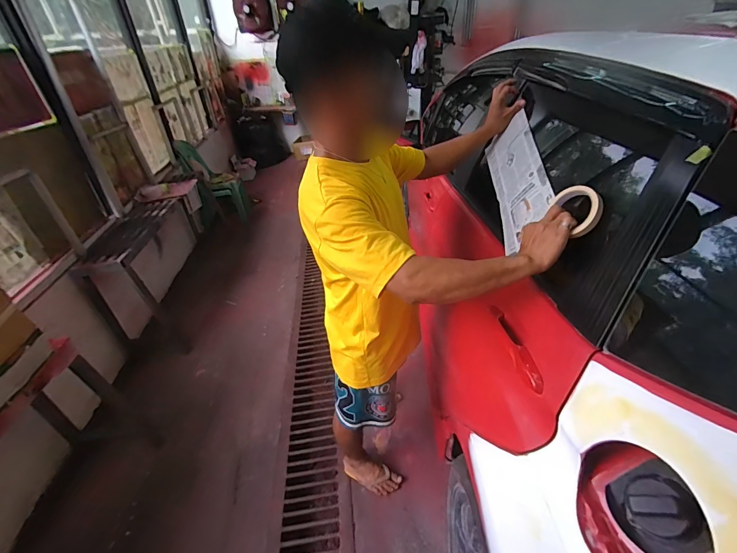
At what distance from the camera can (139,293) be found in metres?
2.060

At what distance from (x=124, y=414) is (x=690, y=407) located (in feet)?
7.106

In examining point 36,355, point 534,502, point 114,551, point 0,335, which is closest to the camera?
point 534,502

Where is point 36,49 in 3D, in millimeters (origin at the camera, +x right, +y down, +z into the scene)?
(-1814, -1243, 1851)

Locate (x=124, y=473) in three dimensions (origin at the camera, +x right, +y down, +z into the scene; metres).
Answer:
(-1.094, 0.879, 1.518)

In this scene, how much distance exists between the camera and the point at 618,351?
30.85 inches

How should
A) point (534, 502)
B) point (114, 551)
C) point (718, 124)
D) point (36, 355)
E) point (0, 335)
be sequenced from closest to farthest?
point (718, 124) < point (534, 502) < point (0, 335) < point (36, 355) < point (114, 551)

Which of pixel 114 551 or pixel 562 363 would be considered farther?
pixel 114 551

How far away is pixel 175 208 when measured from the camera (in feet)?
7.855

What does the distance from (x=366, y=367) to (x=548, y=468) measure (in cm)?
56.8

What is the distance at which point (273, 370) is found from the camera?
1.950m

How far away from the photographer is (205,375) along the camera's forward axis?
199.1cm

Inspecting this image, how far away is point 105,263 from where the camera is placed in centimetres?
174.5

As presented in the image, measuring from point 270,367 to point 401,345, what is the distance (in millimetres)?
1175

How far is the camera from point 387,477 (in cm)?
138.6

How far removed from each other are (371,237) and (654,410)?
0.499 meters

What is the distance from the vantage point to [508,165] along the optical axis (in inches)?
37.68

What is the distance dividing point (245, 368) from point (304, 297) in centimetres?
67.6

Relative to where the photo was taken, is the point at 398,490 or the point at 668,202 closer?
the point at 668,202

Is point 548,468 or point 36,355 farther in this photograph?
point 36,355

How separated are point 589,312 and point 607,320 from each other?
0.106 ft

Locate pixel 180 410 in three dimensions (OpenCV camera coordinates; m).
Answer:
(-0.977, 0.694, 1.760)

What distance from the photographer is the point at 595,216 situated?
60.9 cm
